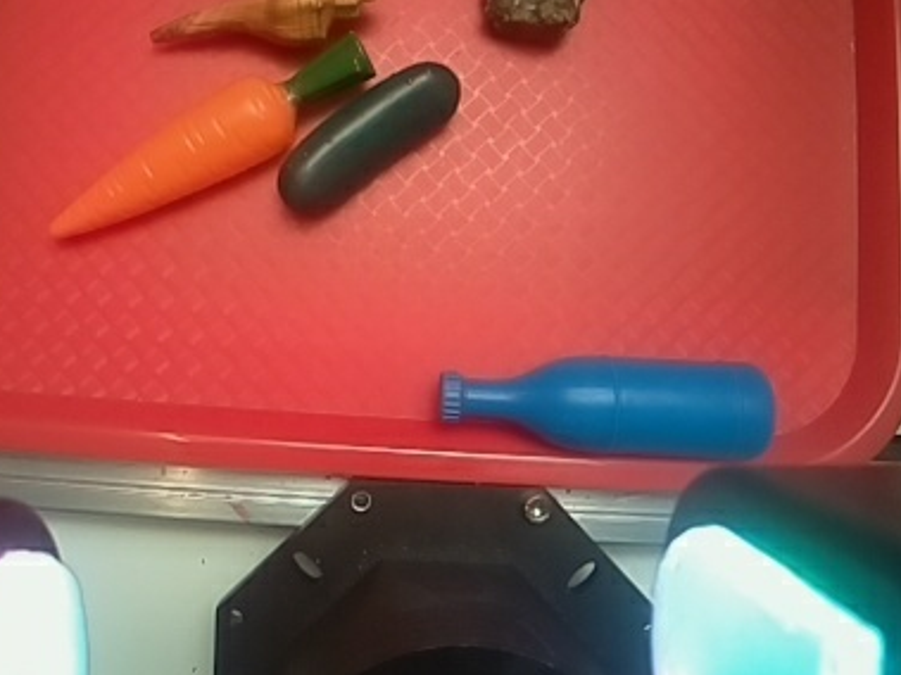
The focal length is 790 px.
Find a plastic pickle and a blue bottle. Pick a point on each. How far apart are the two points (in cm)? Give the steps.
Plastic pickle: pixel (372, 139), depth ≈ 26.9 cm
Blue bottle: pixel (621, 407), depth ≈ 25.5 cm
Gap in the image plane ≈ 12.1 cm
Depth gap = 26.9 − 25.5 = 1.4 cm
Straight-line distance = √(gap in the image plane² + depth gap²) = √(12.1² + 1.4²) = 12.2 cm
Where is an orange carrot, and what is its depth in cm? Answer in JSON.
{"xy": [196, 155], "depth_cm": 26.6}
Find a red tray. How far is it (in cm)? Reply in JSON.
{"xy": [859, 101], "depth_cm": 28.6}
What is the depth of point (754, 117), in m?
0.287
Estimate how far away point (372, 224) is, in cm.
28.4
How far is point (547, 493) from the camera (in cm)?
26.2
